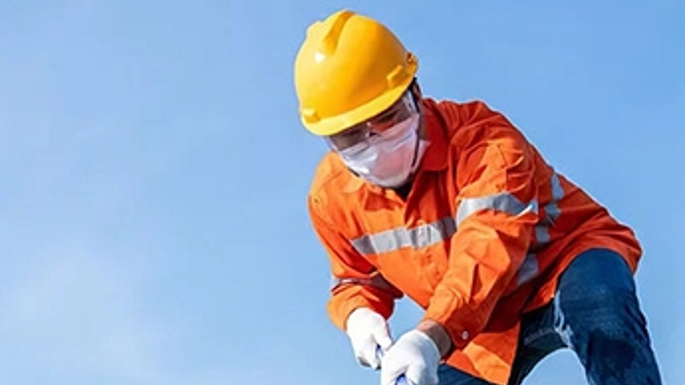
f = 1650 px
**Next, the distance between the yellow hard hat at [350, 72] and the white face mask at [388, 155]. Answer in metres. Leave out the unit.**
0.19

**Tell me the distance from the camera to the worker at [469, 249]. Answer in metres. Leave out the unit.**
3.09

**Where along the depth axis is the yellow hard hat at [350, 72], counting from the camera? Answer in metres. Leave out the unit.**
3.21

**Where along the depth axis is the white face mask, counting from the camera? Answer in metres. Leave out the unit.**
3.29

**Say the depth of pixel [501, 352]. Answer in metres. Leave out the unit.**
3.56

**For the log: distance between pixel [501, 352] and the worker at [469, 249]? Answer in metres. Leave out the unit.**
0.51

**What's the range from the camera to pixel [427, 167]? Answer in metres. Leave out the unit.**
3.34

